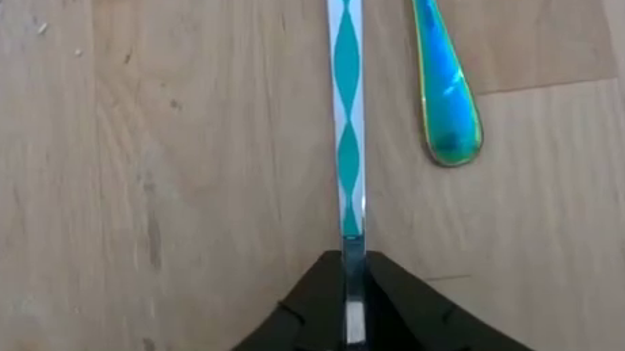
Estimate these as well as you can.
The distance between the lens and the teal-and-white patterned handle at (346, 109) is 11.2cm.
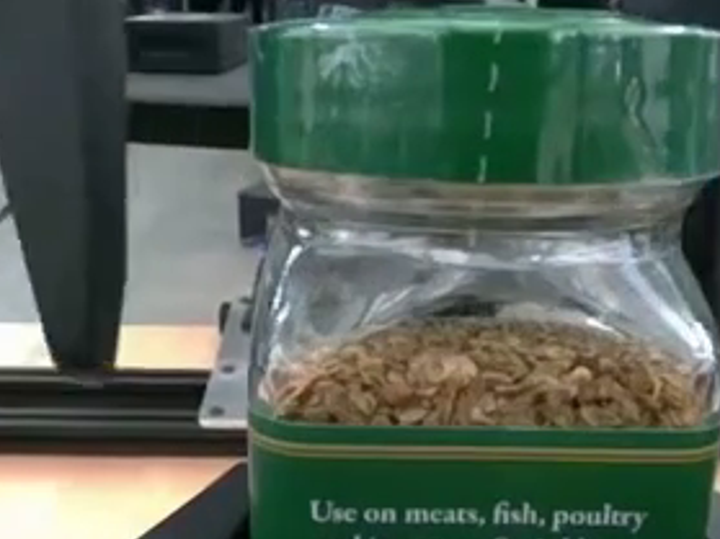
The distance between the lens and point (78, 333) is 8.6cm.
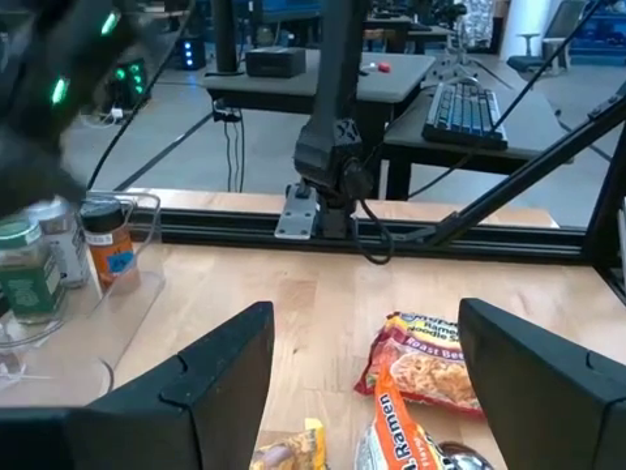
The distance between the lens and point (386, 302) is 49.9cm.
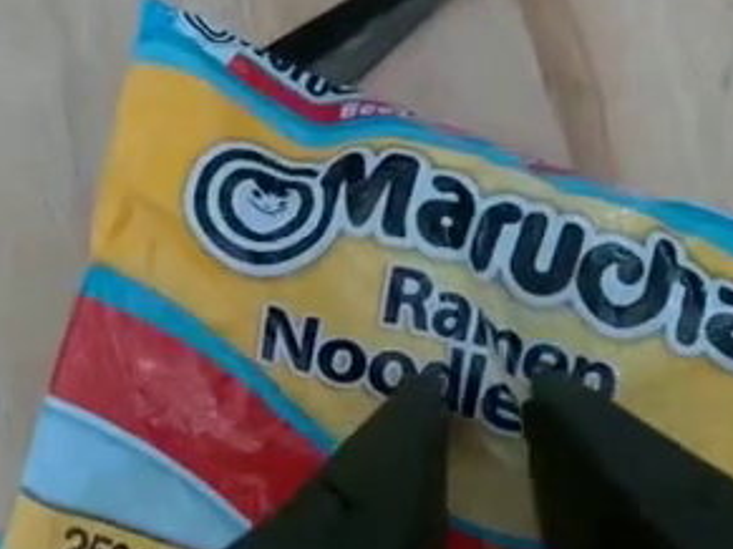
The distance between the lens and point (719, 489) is 6.9cm.
